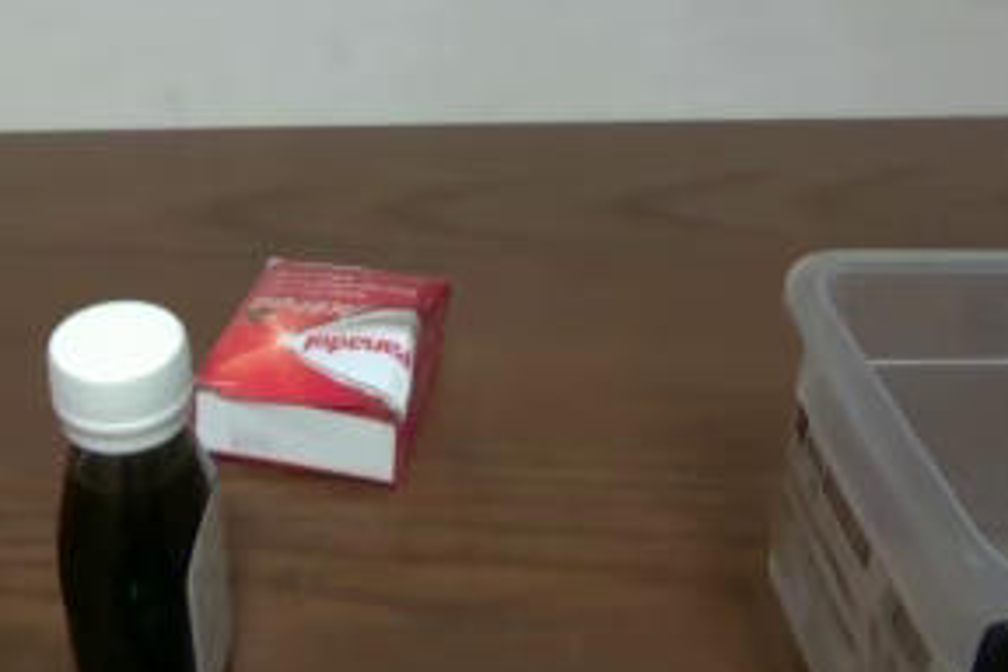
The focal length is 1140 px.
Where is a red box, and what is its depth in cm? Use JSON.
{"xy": [330, 348], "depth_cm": 37.5}
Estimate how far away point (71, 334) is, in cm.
24.4
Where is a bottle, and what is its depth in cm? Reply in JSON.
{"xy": [145, 516], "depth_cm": 24.9}
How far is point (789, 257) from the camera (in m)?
0.51
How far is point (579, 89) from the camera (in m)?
0.61
